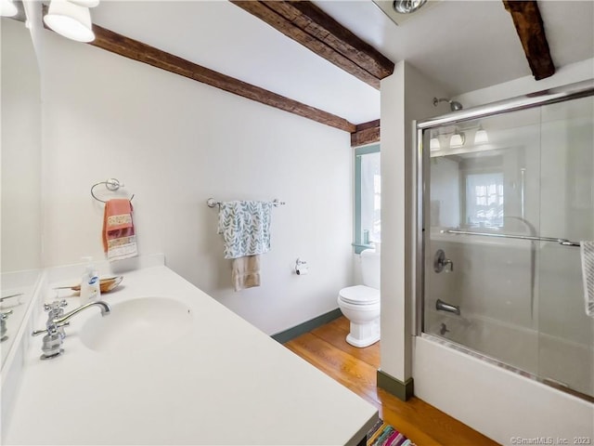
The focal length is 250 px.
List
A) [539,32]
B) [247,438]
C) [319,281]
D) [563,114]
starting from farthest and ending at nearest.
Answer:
1. [319,281]
2. [563,114]
3. [539,32]
4. [247,438]

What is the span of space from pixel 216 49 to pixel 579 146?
231 cm

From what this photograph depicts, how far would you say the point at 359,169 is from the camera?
9.29 feet

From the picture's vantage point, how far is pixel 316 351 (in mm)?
2146

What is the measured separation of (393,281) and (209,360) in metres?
1.30

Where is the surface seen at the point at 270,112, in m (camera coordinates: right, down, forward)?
(-0.22, -0.92, 2.12)

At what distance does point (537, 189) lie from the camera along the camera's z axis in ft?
5.75

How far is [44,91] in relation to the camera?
1276 millimetres

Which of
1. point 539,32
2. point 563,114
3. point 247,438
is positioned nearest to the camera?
point 247,438

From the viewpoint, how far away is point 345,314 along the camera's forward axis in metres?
2.23

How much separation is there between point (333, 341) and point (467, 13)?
93.5 inches

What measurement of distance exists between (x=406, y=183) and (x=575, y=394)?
49.2 inches

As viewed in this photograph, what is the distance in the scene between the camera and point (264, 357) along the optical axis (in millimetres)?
677

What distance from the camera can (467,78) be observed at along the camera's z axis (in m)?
1.75

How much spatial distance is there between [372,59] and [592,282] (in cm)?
152

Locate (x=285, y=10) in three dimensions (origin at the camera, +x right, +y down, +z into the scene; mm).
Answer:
(-49, -900, 1076)

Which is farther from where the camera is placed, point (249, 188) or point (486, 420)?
point (249, 188)

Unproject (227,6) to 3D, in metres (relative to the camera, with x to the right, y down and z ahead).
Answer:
(-0.33, -1.02, 1.20)

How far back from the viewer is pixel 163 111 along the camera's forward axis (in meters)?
1.62

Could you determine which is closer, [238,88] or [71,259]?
[71,259]

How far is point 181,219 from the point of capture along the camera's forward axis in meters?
1.71

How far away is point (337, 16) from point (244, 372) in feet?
4.86

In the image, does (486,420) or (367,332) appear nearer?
(486,420)
